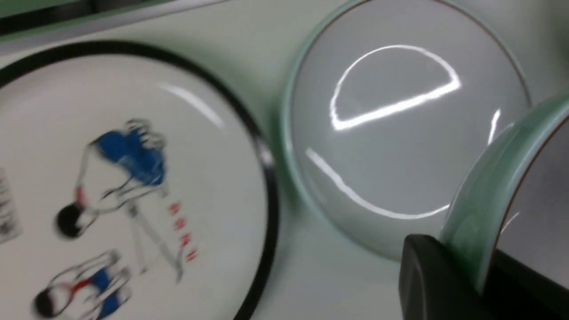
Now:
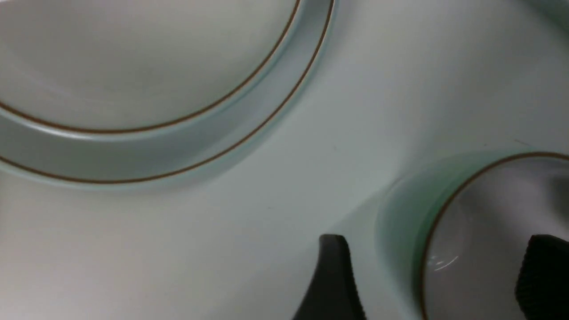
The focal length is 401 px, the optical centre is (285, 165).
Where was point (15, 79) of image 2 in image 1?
[346, 176]
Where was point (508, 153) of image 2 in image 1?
out of view
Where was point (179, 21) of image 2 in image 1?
[440, 169]
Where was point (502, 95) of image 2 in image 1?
out of view
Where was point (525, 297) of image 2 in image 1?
on the gripper
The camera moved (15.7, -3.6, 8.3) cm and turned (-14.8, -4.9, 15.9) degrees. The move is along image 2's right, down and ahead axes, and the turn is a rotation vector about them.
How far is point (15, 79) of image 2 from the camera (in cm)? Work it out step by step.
Same point in image 1: (346, 176)
Lens distortion: small
Without the rotation = (346, 176) rotated by (14.8, 4.9, -15.9) degrees = (370, 48)
Disparity in x = 370 - 15 = 355 px
Pixels from centre = 370 - 285 = 85 px
Depth = (focal length * move right - pixels from centre * move ahead) / disparity = (401 * 15.7 - 85 * 8.3) / 355 = (6295.7 - 705.5) / 355 = 5590.2 / 355 = 15.7 cm
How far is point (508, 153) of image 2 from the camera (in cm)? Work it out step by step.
Same point in image 1: out of view, so can't triangulate
Depth by eye: about 19.5 cm
